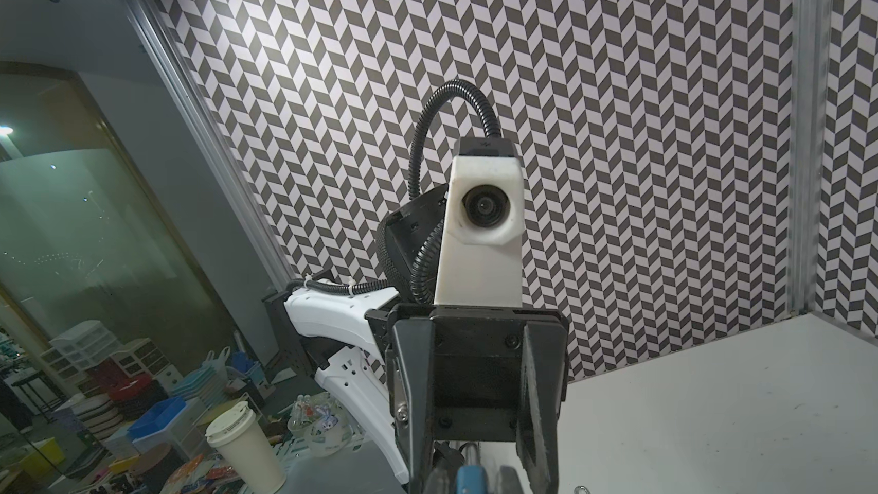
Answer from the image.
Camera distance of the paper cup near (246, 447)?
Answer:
0.693 m
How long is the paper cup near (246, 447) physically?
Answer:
0.193 m
